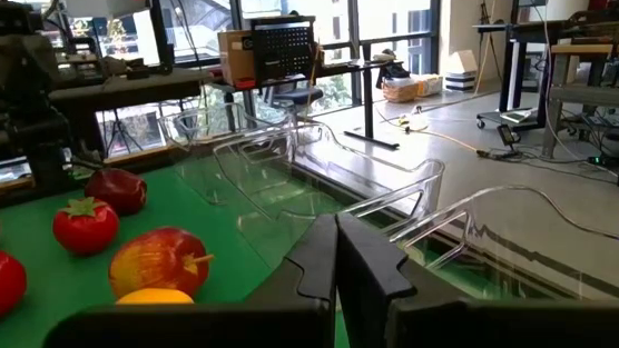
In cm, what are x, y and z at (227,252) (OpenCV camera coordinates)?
(-9.6, 9.2, 42.2)

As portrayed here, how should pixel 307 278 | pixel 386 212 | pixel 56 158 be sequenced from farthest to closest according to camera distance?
pixel 56 158 → pixel 386 212 → pixel 307 278

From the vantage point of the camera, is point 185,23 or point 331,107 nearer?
point 185,23

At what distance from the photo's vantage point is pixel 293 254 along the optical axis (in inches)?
2.98

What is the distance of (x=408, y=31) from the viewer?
5257 millimetres

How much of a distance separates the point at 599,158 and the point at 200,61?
365.2cm

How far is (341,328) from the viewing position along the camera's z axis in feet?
1.00

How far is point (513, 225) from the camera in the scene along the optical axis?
78.60 inches

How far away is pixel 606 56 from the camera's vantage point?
2.45 metres

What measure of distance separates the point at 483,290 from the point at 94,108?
3.699 ft

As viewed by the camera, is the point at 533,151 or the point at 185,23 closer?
the point at 533,151

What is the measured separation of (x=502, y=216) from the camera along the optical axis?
2.10 m

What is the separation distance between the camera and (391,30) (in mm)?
5104

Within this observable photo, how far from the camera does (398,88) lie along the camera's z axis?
5120mm

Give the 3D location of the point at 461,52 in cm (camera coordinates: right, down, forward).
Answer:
(231.0, -185.0, 548.9)

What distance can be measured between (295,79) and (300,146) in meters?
2.15

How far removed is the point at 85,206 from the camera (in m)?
0.44

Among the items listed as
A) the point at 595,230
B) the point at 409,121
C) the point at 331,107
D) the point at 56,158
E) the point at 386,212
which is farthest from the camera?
the point at 331,107

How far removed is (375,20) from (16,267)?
5.23m

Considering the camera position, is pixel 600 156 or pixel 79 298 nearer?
pixel 79 298

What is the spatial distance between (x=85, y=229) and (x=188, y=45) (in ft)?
12.27

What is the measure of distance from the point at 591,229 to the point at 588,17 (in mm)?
1826

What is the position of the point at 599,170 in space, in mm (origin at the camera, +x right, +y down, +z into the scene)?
(2049, -25, 2563)
